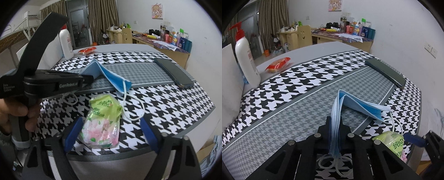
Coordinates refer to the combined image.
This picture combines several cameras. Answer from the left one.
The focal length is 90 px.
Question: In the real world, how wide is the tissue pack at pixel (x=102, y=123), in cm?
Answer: 4.5 cm

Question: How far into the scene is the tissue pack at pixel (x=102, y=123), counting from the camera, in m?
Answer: 0.102 m

